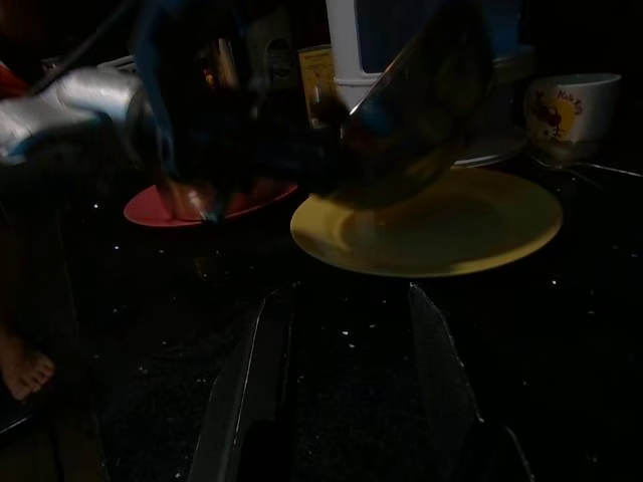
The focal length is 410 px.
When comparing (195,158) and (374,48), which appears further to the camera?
(374,48)

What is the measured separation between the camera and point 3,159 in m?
0.234

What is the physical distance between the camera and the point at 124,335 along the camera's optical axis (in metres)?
0.269

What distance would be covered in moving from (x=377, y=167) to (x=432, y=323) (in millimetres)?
156

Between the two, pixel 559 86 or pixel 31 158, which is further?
pixel 559 86

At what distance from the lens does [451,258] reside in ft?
0.885

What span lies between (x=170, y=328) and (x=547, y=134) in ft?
1.358

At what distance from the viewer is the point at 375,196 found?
0.259 m

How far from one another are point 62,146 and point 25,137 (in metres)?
0.019

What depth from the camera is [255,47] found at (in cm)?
69.0

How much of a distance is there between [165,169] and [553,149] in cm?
39.0

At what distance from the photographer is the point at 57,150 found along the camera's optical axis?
9.71 inches

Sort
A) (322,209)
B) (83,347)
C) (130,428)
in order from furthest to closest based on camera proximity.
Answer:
(322,209), (83,347), (130,428)

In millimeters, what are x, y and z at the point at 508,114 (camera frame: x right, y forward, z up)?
(209, 451, 132)

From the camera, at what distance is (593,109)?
1.328 feet

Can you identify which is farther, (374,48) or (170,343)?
(374,48)

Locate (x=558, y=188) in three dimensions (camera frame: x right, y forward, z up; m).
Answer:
(0.216, 0.370, 0.041)

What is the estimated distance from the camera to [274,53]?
69.5cm

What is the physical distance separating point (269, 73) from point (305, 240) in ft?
1.571

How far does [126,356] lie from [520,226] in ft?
0.909

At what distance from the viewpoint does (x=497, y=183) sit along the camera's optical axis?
0.356 metres

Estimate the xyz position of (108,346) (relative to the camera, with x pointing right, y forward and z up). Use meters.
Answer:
(-0.139, 0.261, -0.074)

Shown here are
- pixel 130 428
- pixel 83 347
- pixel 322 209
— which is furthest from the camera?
pixel 322 209
